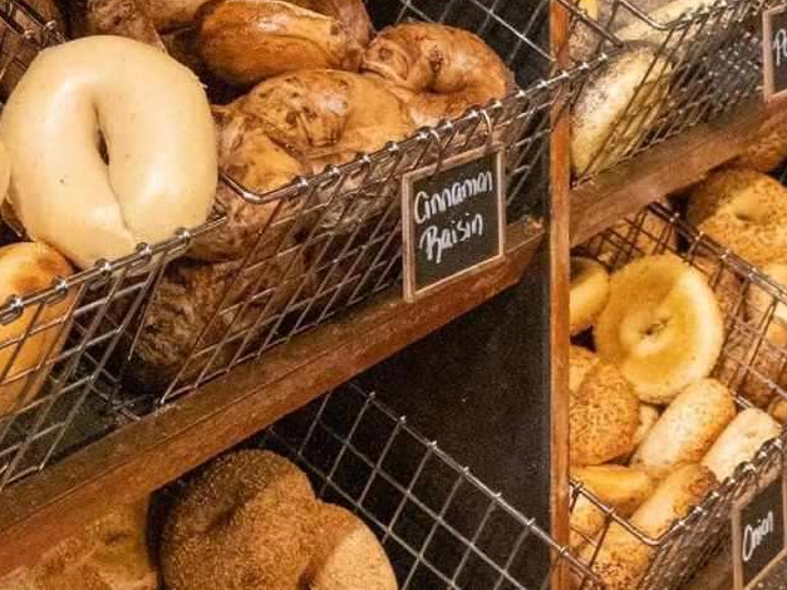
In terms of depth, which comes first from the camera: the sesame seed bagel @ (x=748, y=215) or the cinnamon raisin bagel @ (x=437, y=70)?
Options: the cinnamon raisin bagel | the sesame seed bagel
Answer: the cinnamon raisin bagel
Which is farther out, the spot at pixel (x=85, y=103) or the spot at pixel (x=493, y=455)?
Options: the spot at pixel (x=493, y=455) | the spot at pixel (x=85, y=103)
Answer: the spot at pixel (x=493, y=455)
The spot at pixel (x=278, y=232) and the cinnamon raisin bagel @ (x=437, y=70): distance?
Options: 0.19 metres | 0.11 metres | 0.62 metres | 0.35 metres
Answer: 0.19 metres
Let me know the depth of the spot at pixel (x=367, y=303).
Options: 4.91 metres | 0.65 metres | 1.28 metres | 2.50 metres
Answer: 1.28 metres
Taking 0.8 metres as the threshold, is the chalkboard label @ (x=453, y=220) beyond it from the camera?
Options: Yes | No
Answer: Yes
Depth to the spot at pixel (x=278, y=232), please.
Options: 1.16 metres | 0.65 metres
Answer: 1.16 metres
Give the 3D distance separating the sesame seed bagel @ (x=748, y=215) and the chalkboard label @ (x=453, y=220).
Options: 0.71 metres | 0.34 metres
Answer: 0.71 metres
